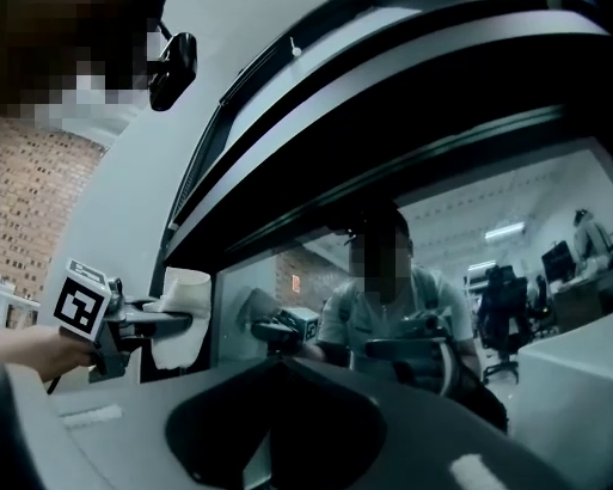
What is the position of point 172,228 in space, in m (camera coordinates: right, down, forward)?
(-0.353, -0.051, 0.411)

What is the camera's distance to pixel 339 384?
0.194 ft

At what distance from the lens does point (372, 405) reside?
0.045 m

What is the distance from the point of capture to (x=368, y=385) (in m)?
0.058

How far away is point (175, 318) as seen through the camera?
196 millimetres

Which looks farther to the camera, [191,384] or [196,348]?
[196,348]

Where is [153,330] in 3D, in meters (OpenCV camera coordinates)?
(-0.196, 0.107, 0.171)

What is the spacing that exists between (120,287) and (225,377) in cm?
25.8

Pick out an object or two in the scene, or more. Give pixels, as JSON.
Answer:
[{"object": "office chair", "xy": [500, 299]}]

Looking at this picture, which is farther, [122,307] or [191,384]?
[122,307]

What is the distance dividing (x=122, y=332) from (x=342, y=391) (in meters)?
0.253

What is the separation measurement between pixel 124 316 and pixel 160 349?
0.067 meters

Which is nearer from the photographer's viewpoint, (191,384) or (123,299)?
(191,384)

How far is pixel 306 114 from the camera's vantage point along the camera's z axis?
0.550 ft

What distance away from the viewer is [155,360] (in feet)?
0.552

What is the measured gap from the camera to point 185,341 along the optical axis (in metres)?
0.205

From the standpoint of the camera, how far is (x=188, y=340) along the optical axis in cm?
20.9

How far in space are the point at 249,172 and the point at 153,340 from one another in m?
0.249
